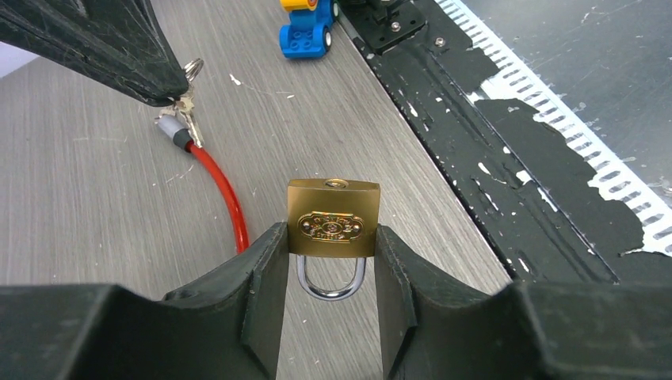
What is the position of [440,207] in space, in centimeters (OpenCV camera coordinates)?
(9.5, 1.5, 31.2)

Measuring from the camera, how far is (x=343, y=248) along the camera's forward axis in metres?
0.139

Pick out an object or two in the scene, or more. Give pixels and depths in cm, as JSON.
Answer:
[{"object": "padlock", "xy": [333, 216], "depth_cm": 13.4}]

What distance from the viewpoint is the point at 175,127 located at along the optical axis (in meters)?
0.406

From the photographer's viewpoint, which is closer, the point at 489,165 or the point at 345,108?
the point at 489,165

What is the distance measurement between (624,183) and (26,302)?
36.3 centimetres

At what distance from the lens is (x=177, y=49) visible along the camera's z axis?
1.633 ft

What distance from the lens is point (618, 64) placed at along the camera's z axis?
1.043ft

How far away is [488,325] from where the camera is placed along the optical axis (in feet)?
0.135

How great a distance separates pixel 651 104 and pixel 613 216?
4.44 inches

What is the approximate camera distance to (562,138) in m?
0.305

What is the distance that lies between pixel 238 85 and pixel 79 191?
0.246 m

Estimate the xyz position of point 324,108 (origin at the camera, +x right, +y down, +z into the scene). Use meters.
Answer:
(-0.013, -0.094, 0.388)

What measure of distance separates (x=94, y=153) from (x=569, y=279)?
55.4 centimetres

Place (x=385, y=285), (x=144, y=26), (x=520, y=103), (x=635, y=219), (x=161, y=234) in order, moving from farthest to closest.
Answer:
1. (x=161, y=234)
2. (x=520, y=103)
3. (x=635, y=219)
4. (x=144, y=26)
5. (x=385, y=285)

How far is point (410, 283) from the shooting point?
0.084 metres

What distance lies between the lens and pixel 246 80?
0.436m

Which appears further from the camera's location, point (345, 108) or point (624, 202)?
point (345, 108)
